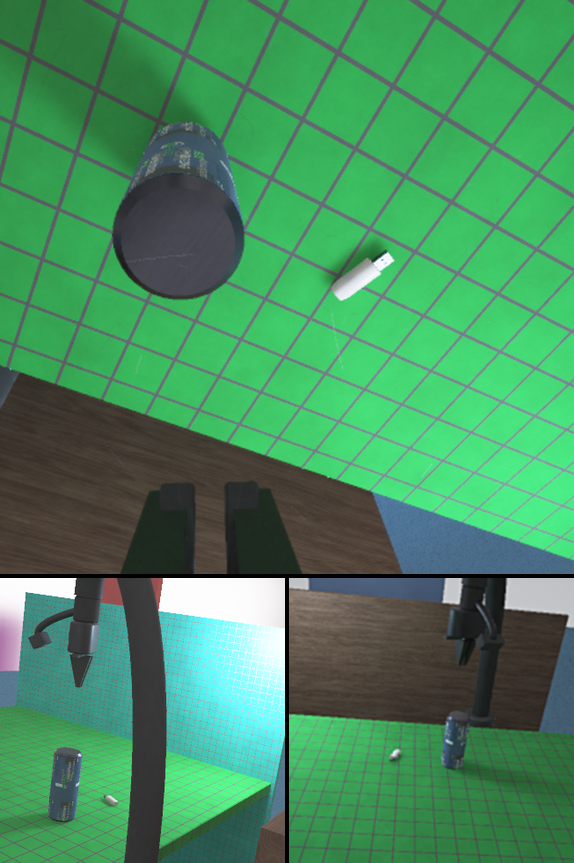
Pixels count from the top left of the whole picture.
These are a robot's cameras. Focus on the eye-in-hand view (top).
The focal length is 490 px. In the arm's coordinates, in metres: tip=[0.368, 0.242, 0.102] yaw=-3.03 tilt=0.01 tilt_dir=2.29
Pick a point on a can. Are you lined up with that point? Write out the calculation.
Can: at (181, 216)
Where the gripper would land: (204, 251)
Error right in the picture ≈ -0.009 m
Error up in the picture ≈ 0.014 m
Picture right, in the arm's axes = (cos(yaw), sin(yaw)) = (cos(-3.03), sin(-3.03)) = (-0.994, -0.111)
Picture up, in the arm's axes = (-sin(yaw), cos(yaw)) = (0.111, -0.994)
Move = error right * picture right + error up * picture up = -0.009 * (-0.994, -0.111) + 0.014 * (0.111, -0.994) = (0.010, -0.013) m
Goal = tip + move = (0.368, 0.242) + (0.010, -0.013) = (0.378, 0.229) m
Distance to move = sqrt(0.010^2 + (-0.013)^2) = 0.016 m
Lined up (within 0.02 m)? 0.016 < 0.02, so yes
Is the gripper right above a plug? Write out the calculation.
Plug: at (360, 275)
Where the gripper would land: (204, 251)
Error right in the picture ≈ 0.107 m
Error up in the picture ≈ -0.068 m
Picture right, in the arm's axes = (cos(yaw), sin(yaw)) = (cos(-3.03), sin(-3.03)) = (-0.994, -0.111)
Picture up, in the arm's axes = (-sin(yaw), cos(yaw)) = (0.111, -0.994)
Move = error right * picture right + error up * picture up = 0.107 * (-0.994, -0.111) + (-0.068) * (0.111, -0.994) = (-0.114, 0.056) m
Goal = tip + move = (0.368, 0.242) + (-0.114, 0.056) = (0.254, 0.298) m
Distance to move = sqrt((-0.114)^2 + 0.056^2) = 0.127 m
Lined up (within 0.02 m)? 0.127 >= 0.02, so no
